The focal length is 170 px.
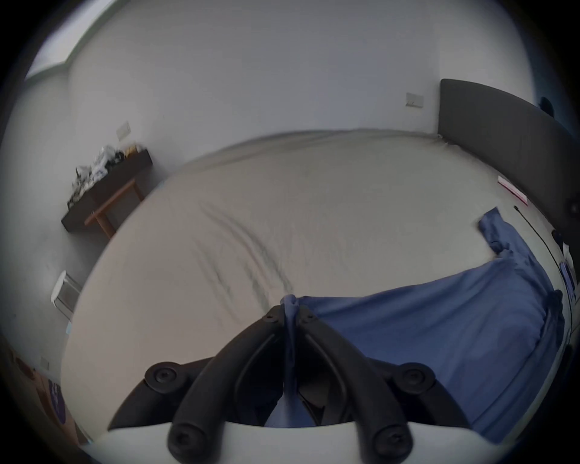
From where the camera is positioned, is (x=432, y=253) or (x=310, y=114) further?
(x=310, y=114)

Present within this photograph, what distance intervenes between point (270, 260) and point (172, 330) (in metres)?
0.209

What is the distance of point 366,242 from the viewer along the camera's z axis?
283 mm

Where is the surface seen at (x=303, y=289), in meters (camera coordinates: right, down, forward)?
(0.020, 0.082, 0.240)

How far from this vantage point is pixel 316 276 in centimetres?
25.3

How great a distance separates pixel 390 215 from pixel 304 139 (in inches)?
26.96

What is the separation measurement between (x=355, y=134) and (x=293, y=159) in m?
0.517

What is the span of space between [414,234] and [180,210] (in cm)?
64.1

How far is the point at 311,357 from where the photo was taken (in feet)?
0.227

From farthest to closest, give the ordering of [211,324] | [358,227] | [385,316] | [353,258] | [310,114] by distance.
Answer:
[310,114] > [358,227] > [353,258] > [211,324] > [385,316]

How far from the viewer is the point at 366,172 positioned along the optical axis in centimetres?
47.2

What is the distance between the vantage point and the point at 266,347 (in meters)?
0.068

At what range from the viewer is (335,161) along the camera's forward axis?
55.9cm

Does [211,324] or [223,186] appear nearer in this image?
[211,324]

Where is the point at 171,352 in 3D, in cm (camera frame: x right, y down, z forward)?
(-18.2, 18.4, 17.9)

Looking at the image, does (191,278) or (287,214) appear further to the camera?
(287,214)

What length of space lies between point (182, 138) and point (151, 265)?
103.3cm

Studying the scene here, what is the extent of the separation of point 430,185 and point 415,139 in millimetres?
666

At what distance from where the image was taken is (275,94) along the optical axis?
2.634 ft

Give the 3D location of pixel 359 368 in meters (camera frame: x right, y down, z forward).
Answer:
(0.026, 0.051, 0.047)

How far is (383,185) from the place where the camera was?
412mm

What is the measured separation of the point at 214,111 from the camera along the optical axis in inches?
32.89

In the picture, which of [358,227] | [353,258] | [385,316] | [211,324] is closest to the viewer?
[385,316]
